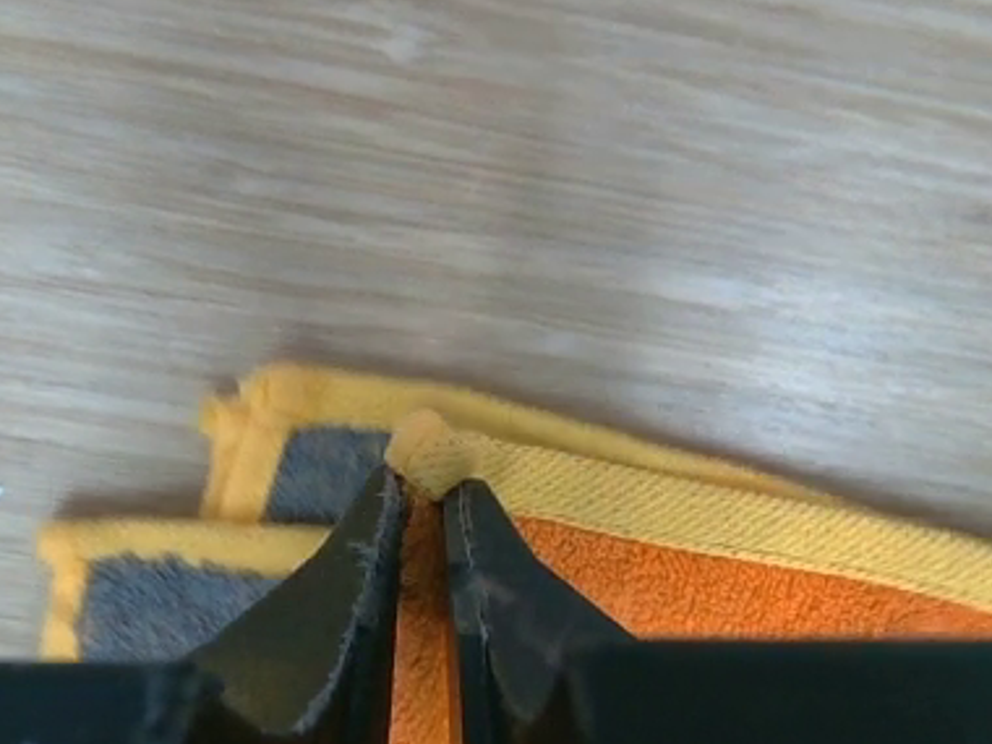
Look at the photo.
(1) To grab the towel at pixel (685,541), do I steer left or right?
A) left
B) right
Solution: B
